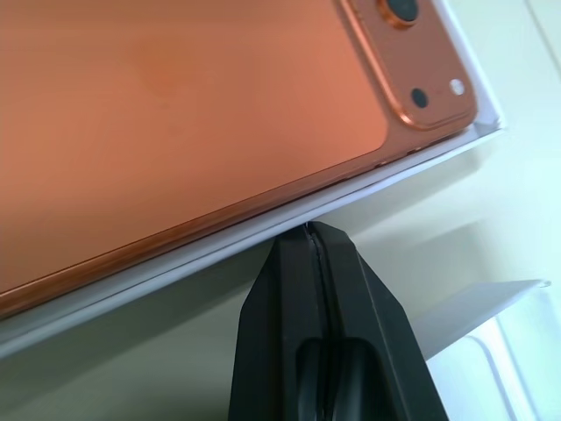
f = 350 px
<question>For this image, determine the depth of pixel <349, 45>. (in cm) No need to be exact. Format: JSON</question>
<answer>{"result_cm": 10}</answer>
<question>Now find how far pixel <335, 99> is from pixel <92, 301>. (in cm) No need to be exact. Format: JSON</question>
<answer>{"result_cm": 8}</answer>
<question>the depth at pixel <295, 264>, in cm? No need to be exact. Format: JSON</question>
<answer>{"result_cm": 7}</answer>
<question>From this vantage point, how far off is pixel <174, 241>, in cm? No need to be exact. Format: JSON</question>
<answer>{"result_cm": 7}</answer>
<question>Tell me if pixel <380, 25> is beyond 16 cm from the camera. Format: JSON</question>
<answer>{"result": false}</answer>
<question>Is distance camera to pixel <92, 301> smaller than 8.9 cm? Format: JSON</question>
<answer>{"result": true}</answer>
